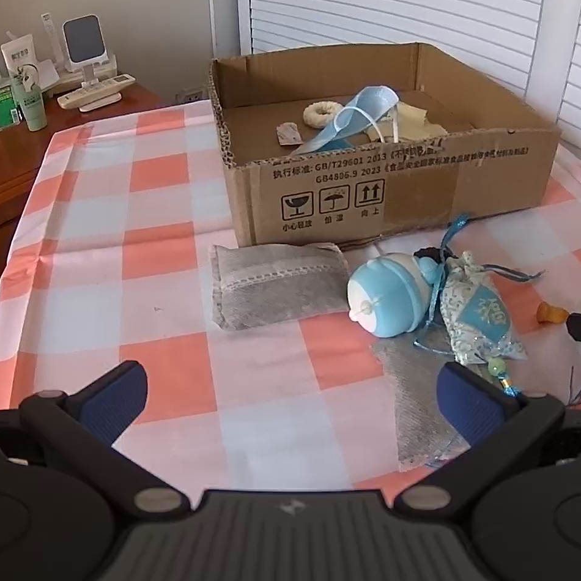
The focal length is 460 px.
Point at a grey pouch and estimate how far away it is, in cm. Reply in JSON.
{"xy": [261, 284], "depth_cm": 27.1}
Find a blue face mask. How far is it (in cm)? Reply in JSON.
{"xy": [373, 102], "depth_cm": 30.1}
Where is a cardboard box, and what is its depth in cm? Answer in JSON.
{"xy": [492, 166], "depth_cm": 30.0}
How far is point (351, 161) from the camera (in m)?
0.271
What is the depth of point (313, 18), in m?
0.808
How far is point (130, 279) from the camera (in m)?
0.302
